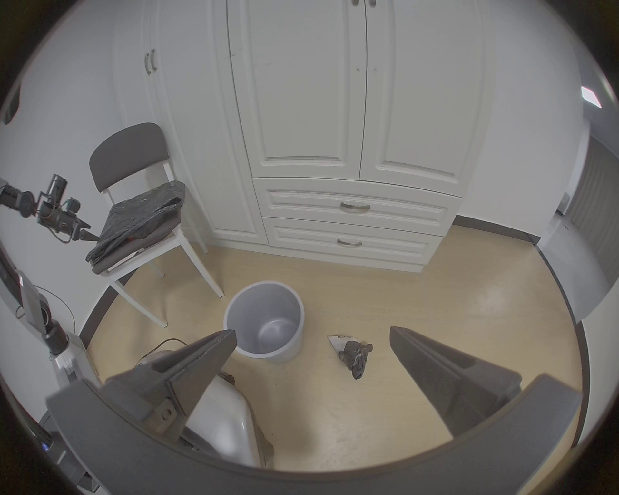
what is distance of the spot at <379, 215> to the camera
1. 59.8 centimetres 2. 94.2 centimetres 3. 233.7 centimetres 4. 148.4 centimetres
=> 1
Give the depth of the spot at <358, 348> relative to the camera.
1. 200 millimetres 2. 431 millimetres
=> 2
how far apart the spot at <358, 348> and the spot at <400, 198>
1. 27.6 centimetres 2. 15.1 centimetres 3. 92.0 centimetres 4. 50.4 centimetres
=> 4
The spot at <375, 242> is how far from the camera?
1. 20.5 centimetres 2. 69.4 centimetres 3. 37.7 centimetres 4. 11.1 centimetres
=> 2
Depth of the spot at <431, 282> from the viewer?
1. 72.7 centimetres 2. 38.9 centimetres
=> 1
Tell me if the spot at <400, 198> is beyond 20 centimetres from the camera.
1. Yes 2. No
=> 1
